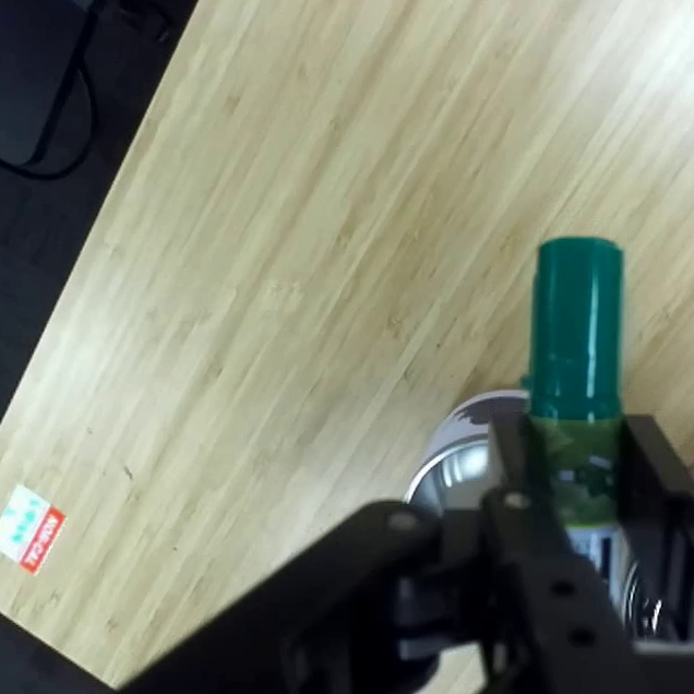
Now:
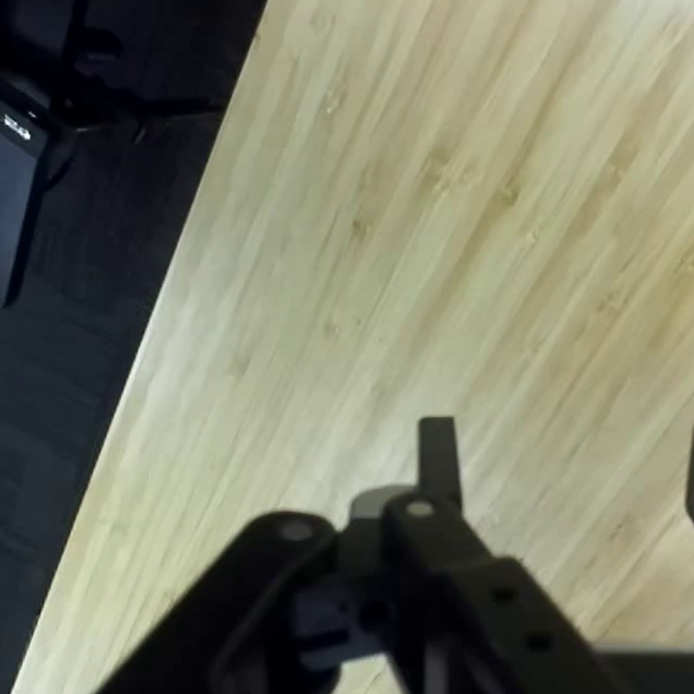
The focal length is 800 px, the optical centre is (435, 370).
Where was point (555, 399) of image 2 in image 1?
[465, 126]
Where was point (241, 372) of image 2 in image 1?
[232, 106]
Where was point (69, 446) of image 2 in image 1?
hidden
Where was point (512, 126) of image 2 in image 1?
out of view
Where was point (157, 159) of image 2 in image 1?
hidden
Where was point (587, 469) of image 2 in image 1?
[486, 186]
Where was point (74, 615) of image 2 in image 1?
[70, 337]
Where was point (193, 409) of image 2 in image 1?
[192, 139]
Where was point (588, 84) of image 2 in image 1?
out of view
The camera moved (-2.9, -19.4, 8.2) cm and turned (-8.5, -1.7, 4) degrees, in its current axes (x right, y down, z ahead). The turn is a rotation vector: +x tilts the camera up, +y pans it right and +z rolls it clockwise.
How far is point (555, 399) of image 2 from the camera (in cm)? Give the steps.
Match in image 1: (465, 126)
Lens distortion: small
With the camera's turn undone = (465, 126) rotated by (8.5, 1.7, -4) degrees = (469, -14)
Disparity in y = -14 - 399 = -413 px
Pixels from centre = -14 - 370 = -384 px
Depth = (focal length · move down - pixels from centre · move ahead) / disparity = (800 · (-19.4) - (-384) · 8.2) / (-413) = (-15520 - (-3148.8)) / (-413) = -12371.2 / (-413) = 30.0 cm
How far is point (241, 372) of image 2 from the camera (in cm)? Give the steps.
Match in image 1: (232, 106)
Lens distortion: small
With the camera's turn undone = (232, 106) rotated by (8.5, 1.7, -4) degrees = (222, -15)
Disparity in y = -15 - 372 = -387 px
Pixels from centre = -15 - 370 = -385 px
Depth = (focal length · move down - pixels from centre · move ahead) / disparity = (800 · (-19.4) - (-385) · 8.2) / (-387) = (-15520 - (-3157)) / (-387) = -12363 / (-387) = 31.9 cm
